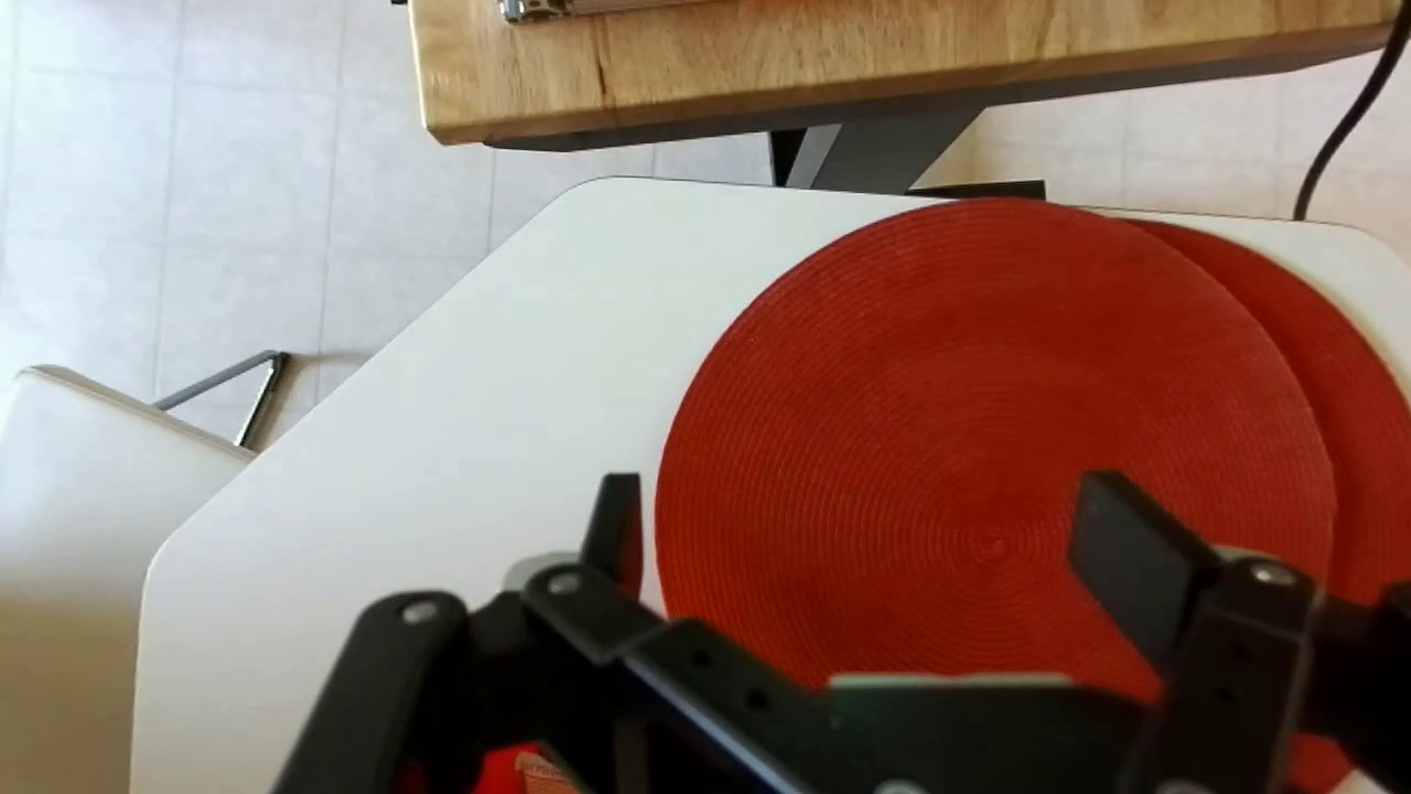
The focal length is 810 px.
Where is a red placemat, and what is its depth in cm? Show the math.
Location: (997, 349)
Opposite edges: (669, 435), (1325, 455)
Size in pixels = √((1325 - 669)² + (455 - 435)²) = 656 px
Real size ≈ 36.1 cm
Depth = focal length × real size / size in pixels = 810 × 36.1 / 656 = 44.6 cm
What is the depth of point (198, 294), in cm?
127.9
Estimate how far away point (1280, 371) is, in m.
0.445
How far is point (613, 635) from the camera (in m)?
0.101
